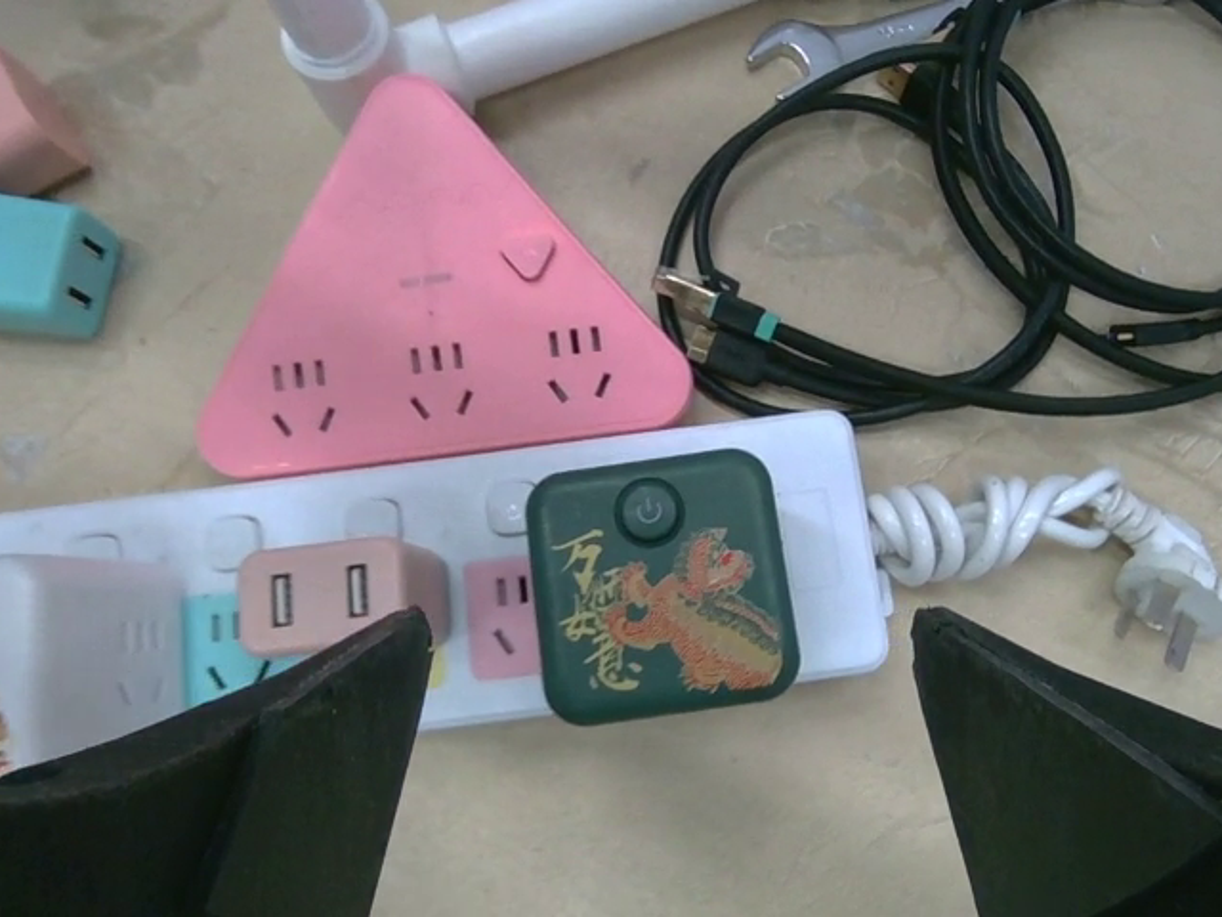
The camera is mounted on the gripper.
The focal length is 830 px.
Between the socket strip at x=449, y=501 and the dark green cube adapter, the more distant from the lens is the socket strip.
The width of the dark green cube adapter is 55mm.
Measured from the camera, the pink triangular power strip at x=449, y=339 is 248mm away.
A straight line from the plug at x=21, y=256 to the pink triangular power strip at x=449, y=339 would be 145mm long.
